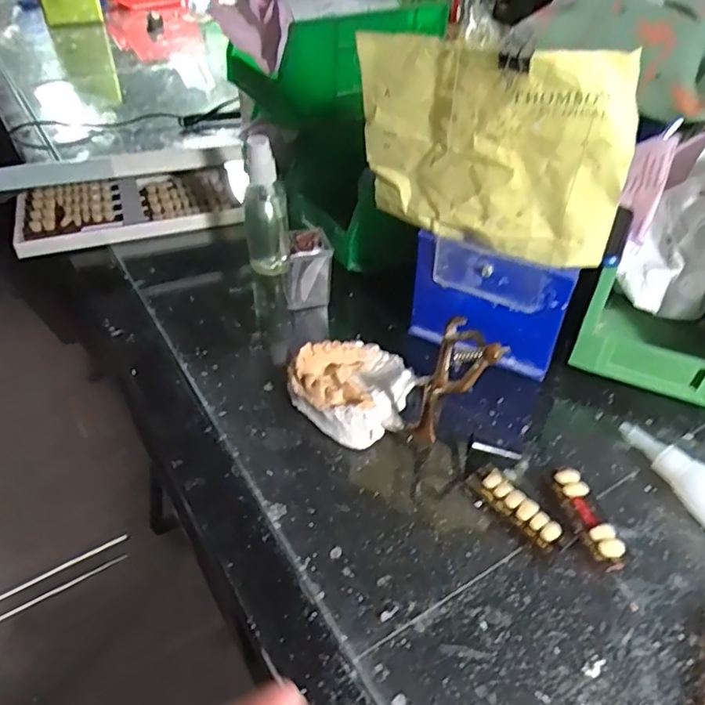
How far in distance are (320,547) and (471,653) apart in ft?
0.291

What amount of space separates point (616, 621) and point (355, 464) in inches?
6.12

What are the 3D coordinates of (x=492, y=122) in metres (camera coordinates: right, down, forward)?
(0.073, -0.119, 0.300)

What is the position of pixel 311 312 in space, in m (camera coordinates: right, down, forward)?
(-0.032, -0.031, 0.454)

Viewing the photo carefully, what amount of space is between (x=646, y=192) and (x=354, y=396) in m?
0.246

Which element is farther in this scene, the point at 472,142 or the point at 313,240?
the point at 313,240

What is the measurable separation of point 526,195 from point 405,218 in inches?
3.13

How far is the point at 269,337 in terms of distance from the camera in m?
0.428

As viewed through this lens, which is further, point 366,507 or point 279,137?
point 279,137

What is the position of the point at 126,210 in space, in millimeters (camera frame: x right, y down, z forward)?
(-224, -141, 572)

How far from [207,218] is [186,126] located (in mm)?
241

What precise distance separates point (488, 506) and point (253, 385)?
17.1 centimetres

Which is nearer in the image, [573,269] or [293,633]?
[293,633]

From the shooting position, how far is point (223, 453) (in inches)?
13.83

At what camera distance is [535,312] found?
1.206ft

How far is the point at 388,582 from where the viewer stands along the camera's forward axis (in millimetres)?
292

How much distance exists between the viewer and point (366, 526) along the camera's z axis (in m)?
0.315

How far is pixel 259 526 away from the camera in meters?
0.316

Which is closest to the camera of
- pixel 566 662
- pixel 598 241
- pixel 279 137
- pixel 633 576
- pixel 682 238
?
pixel 566 662

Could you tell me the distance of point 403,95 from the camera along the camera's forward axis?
1.040 ft

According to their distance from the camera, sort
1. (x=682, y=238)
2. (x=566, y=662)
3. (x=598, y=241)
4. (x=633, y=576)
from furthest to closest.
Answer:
(x=682, y=238) → (x=598, y=241) → (x=633, y=576) → (x=566, y=662)

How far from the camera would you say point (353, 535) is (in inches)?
12.25

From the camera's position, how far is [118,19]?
43.85 inches
